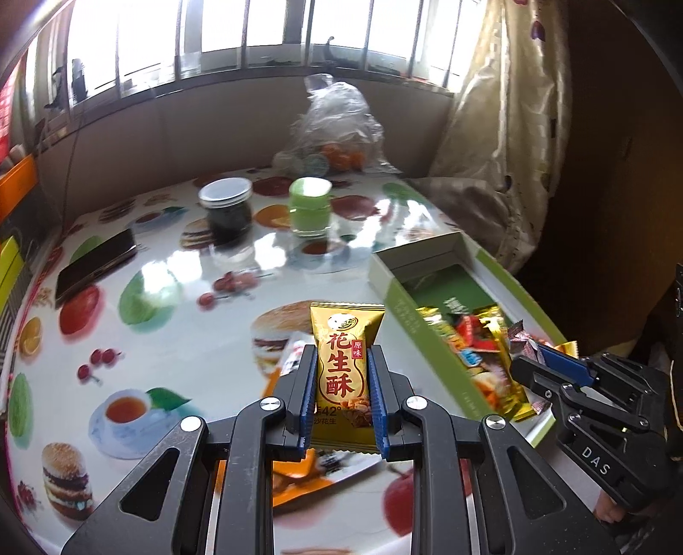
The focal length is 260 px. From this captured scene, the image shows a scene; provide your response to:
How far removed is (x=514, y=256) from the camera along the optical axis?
57.2 cm

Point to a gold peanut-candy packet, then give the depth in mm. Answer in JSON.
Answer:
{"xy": [343, 366], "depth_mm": 107}

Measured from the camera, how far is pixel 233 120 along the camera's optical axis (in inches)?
17.13

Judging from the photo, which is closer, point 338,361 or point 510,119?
point 338,361

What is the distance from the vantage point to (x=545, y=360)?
5.50 inches

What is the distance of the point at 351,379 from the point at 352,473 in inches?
4.24

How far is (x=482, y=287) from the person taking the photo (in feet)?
0.98

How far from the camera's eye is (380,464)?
0.16m

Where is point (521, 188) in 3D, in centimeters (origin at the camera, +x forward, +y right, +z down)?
(51.0, 45.7, -24.6)

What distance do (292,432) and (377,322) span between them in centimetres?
7.3

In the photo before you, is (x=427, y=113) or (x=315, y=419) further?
(x=427, y=113)

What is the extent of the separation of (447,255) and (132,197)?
596mm

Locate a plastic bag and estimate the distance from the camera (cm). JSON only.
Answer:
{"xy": [337, 124], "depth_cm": 40.3}

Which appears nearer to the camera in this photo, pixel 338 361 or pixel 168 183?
pixel 338 361

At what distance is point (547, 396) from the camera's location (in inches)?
4.39

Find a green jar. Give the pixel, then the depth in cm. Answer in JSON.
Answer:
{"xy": [309, 205], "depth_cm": 30.4}

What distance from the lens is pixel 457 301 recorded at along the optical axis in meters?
0.28

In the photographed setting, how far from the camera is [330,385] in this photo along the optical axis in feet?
0.33

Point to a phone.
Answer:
(96, 265)

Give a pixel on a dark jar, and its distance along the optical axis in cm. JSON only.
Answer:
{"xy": [226, 209], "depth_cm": 30.1}

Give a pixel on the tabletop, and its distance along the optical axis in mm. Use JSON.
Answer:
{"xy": [179, 324], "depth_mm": 226}

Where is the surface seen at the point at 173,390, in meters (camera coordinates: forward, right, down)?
(0.180, -0.143, 0.089)

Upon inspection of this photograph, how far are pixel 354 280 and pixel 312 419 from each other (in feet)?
0.69
